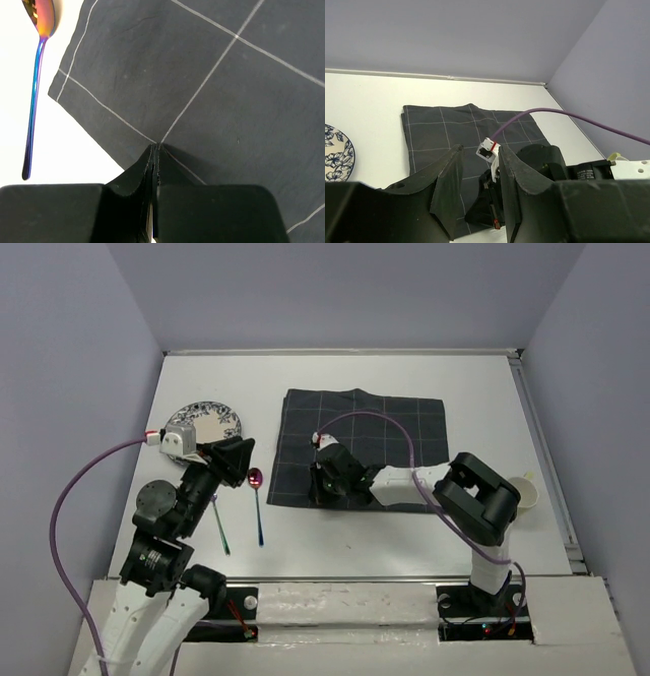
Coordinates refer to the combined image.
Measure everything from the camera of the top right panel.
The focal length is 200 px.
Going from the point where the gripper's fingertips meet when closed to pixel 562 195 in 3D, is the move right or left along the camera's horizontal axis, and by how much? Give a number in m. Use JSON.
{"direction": "right", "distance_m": 0.018}

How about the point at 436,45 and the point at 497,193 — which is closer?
the point at 497,193

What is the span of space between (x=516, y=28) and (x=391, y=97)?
49.9 centimetres

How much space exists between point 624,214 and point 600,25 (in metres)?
1.001

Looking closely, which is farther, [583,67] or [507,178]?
[583,67]

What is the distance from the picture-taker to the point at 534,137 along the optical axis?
0.695 m

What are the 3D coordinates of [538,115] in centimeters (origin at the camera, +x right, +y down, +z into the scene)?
(19.8, -3.5, 80.2)

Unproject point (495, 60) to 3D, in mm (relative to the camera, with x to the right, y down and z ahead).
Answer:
(26, -263, 809)

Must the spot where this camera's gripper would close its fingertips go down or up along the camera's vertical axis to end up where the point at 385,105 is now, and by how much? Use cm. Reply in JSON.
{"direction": "up", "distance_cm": 7.0}

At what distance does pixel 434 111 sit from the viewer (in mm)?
591

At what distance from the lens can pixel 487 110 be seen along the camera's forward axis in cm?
70.2

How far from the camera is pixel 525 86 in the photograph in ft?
3.079

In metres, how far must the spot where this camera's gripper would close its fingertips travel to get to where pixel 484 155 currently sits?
0.228

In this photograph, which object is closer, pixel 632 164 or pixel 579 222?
pixel 579 222

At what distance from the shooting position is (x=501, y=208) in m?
0.353

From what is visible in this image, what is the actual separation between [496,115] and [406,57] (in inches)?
14.09

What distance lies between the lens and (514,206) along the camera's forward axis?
63mm

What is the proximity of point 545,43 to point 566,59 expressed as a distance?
0.600ft

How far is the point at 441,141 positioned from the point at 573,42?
2.515ft

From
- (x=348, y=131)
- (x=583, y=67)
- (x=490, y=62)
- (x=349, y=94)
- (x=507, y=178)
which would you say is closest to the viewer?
(x=507, y=178)

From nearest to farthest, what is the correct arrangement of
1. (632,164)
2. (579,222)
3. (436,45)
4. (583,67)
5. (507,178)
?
(579,222)
(507,178)
(632,164)
(436,45)
(583,67)

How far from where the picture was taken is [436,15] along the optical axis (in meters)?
0.591

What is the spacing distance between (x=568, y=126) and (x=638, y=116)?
0.246 m

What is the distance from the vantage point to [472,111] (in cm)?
65.0

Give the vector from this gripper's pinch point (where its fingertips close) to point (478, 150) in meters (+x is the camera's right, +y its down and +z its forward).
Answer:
(-0.014, 0.033, 0.227)

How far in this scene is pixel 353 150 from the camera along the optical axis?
1.341 feet

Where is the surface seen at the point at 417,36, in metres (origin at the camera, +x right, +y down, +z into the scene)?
(-0.224, -0.276, 0.616)
